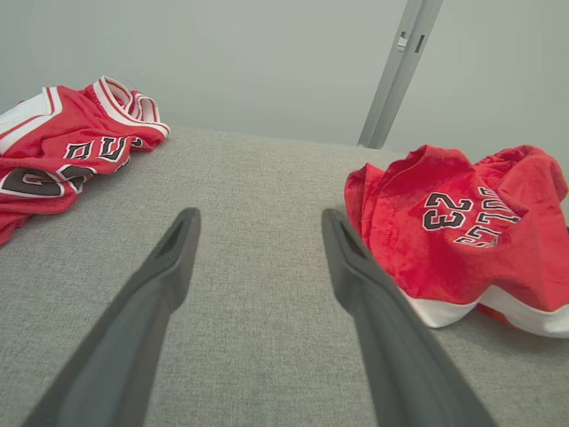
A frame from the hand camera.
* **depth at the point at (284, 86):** 67.1 centimetres
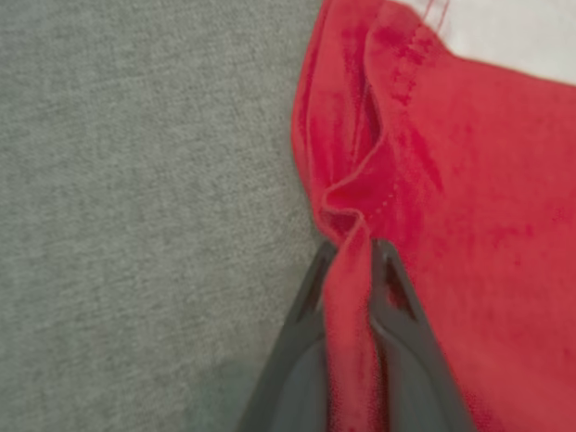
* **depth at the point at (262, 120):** 11.0 centimetres
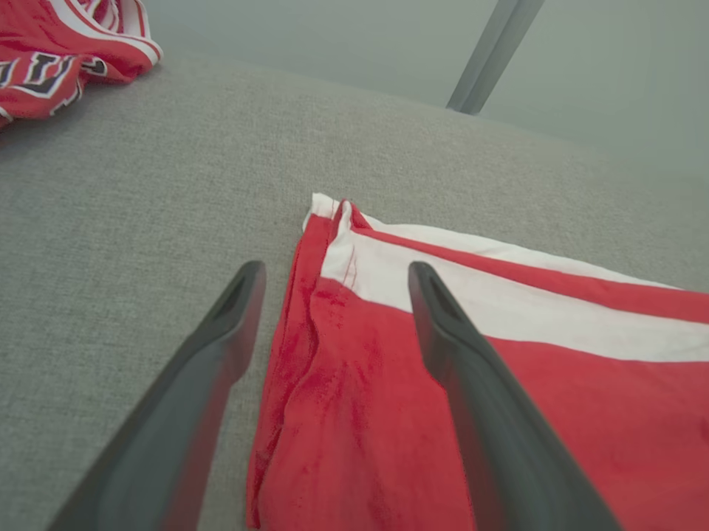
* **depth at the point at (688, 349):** 20.4 centimetres
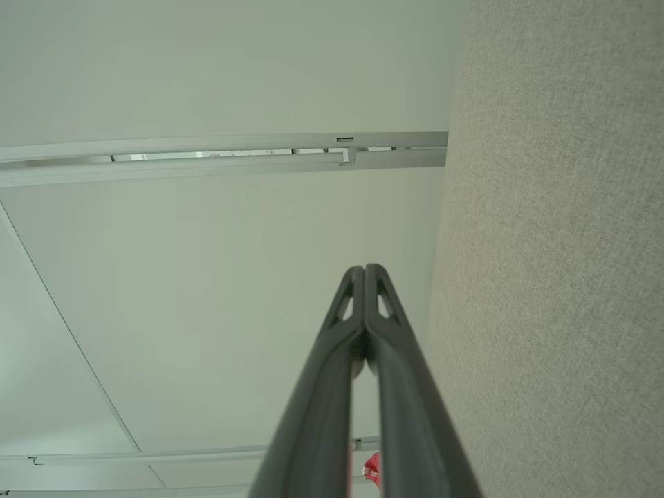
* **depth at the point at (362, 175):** 73.5 centimetres
